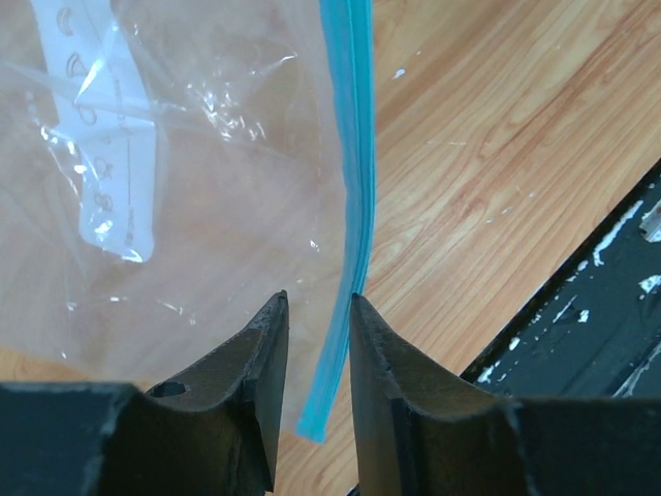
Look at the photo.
Along the camera's viewing axis, pixel (485, 225) is 24.3 cm out.
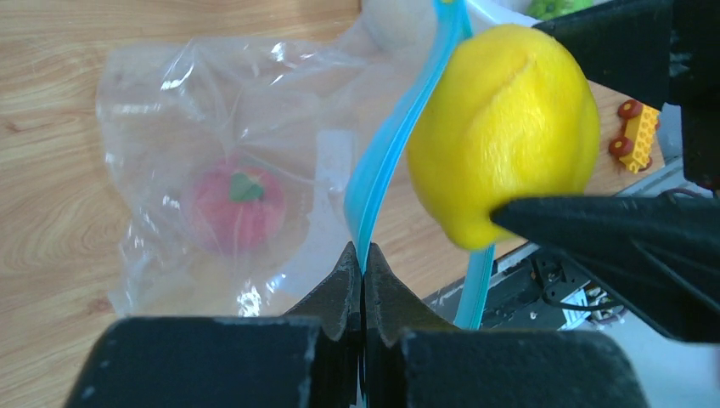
Along the camera's viewing axis, pixel (604, 109) is 53.1 cm out.
